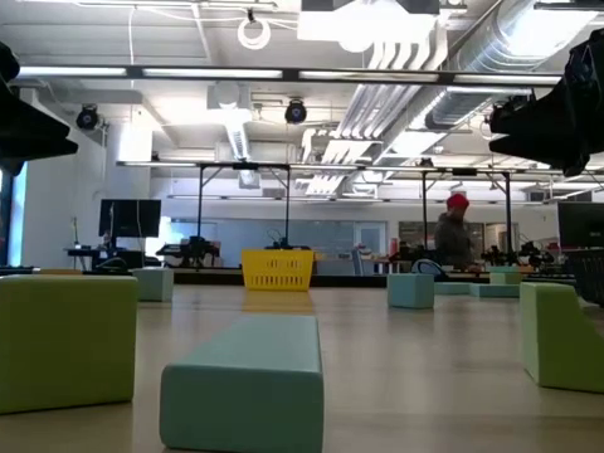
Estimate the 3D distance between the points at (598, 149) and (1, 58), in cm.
62.1
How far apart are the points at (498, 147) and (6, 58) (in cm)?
54.6
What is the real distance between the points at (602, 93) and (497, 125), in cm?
10.1
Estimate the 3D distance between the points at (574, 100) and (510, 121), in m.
0.057
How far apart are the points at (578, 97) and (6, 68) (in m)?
0.572
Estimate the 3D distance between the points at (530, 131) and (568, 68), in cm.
11.5
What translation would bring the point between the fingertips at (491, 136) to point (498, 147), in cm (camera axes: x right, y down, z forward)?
1.5, 1.0, 1.3
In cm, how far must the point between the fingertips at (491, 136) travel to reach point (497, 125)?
2.6
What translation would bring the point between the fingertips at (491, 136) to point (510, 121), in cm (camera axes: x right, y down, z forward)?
0.2, -0.9, -3.2
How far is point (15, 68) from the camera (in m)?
0.454
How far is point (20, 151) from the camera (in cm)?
44.0
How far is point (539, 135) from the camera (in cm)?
40.9
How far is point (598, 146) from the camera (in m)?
0.419
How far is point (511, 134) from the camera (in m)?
0.425
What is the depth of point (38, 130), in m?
0.399
